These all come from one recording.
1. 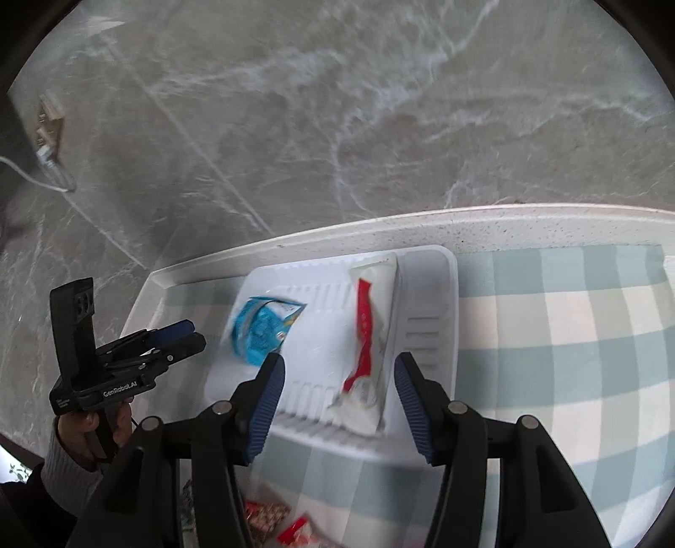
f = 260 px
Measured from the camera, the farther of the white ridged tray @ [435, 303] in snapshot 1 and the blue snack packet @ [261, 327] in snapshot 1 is the blue snack packet.
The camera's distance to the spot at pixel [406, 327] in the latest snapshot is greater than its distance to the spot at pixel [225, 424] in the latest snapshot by 0.173 m.
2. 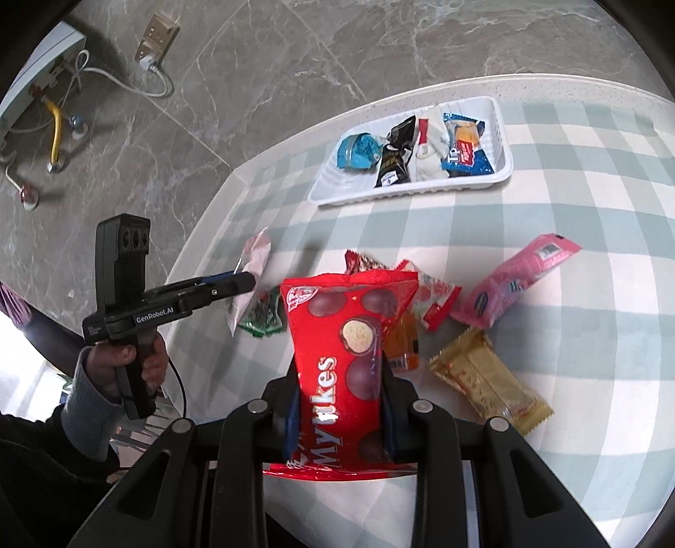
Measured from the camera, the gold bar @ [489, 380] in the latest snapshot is 0.138 m away.
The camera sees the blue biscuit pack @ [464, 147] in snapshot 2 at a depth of 0.220 m.
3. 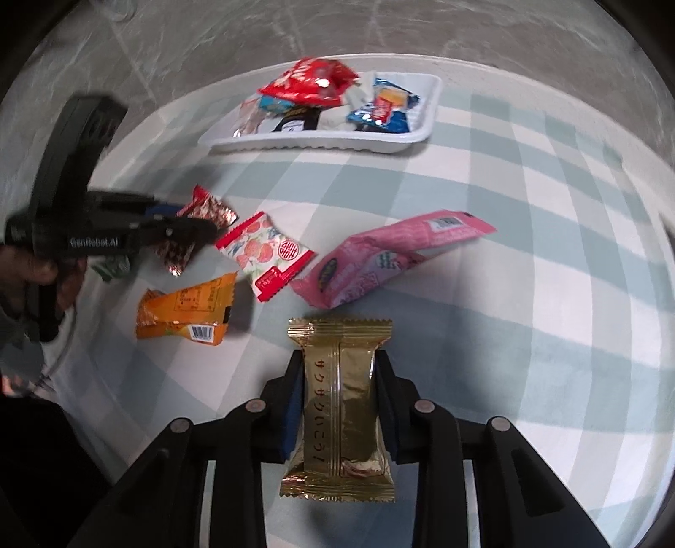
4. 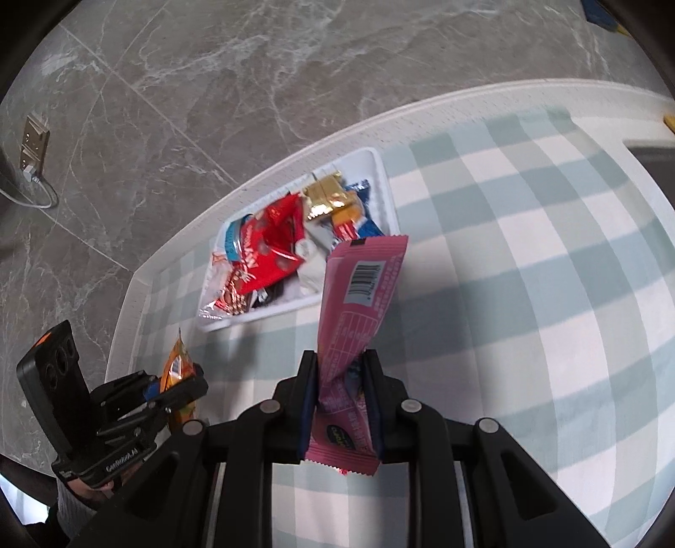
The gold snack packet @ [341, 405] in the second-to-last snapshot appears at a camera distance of 0.097 m.
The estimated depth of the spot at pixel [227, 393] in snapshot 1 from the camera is 0.278 m.
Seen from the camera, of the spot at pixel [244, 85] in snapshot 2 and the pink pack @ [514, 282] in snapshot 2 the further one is the spot at pixel [244, 85] in snapshot 2.
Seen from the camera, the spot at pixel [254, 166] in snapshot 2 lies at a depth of 0.601 m.
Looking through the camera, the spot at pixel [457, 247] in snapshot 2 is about 0.218 m away.
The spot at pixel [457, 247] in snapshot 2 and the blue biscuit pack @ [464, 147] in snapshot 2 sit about 0.115 m from each other.
